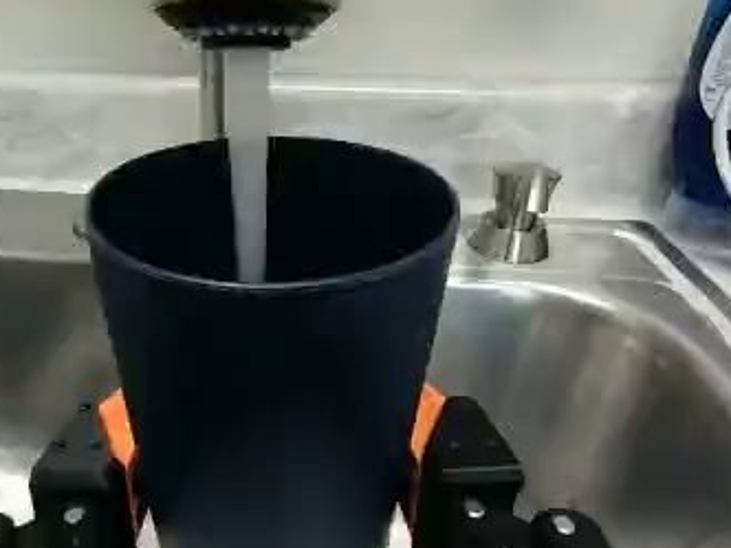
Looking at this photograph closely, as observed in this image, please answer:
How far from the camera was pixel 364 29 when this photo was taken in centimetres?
42.1

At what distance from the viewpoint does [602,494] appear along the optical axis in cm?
35.0

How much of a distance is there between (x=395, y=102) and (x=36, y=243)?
293mm

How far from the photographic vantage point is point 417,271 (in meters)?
0.091

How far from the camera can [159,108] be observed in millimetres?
420

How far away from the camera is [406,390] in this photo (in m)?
0.107

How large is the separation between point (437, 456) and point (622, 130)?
391mm

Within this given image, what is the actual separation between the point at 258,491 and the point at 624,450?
29.4 centimetres

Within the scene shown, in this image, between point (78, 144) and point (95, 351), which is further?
point (78, 144)

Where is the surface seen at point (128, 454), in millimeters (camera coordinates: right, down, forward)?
(-62, 48, 129)

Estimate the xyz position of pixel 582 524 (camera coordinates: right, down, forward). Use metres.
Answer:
(0.049, 0.058, 0.130)

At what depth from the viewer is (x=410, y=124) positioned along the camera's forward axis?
433 mm

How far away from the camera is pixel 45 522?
0.351ft

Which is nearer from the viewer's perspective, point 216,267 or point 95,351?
point 216,267

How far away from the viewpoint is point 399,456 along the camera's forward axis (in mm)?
120

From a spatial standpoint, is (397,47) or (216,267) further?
(397,47)

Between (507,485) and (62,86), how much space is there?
1.479 ft

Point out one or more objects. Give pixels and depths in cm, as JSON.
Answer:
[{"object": "dark blue cup", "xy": [274, 399], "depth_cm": 8.7}]
